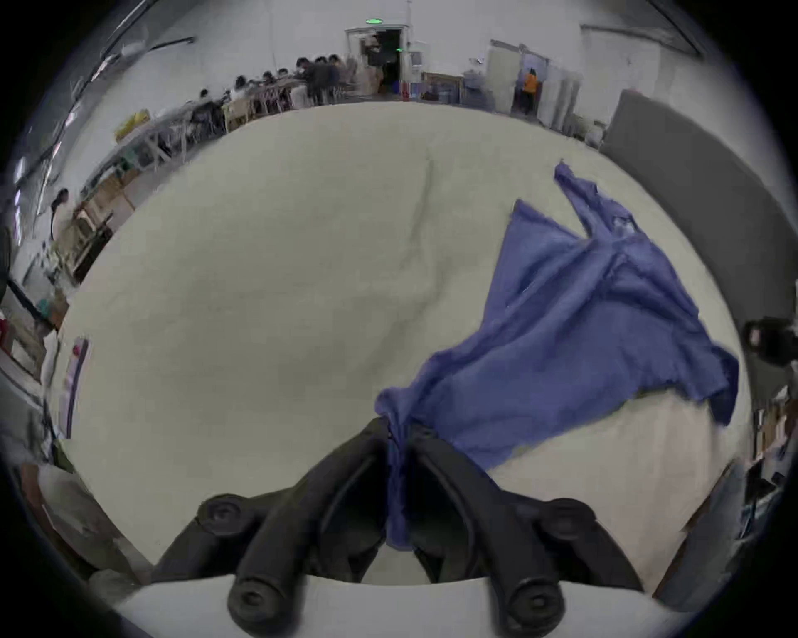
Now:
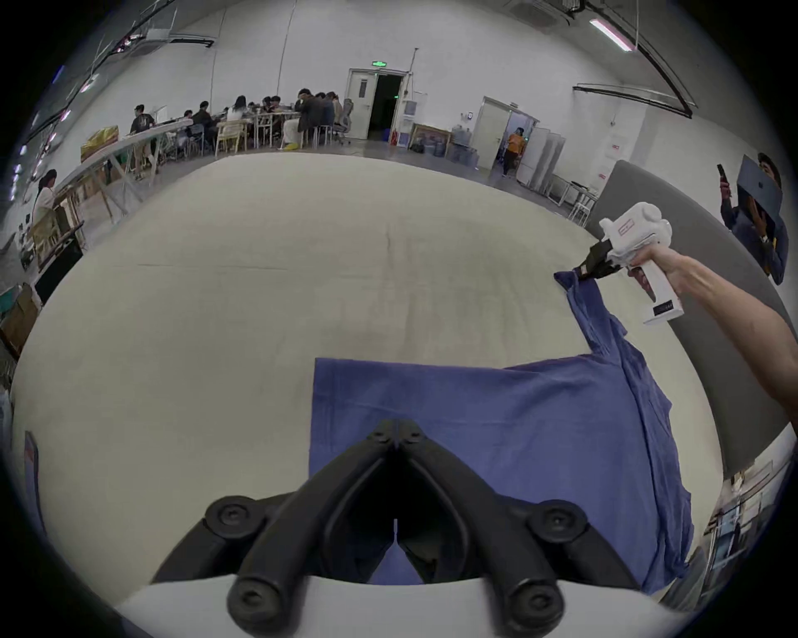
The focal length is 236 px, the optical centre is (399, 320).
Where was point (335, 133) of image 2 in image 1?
[344, 92]
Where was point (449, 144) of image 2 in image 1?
[463, 89]
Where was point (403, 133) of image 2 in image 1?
[413, 83]
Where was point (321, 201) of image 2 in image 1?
[355, 126]
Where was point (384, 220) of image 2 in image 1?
[410, 131]
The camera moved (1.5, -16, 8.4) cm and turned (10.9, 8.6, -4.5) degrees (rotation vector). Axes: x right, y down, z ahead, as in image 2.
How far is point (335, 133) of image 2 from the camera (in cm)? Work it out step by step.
In image 1: (344, 92)
Lens distortion: too large to triangulate
Depth by eye ≈ 394.4 cm
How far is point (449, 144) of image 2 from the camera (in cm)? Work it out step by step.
In image 1: (463, 89)
Lens distortion: too large to triangulate
Depth by eye ≈ 478.8 cm
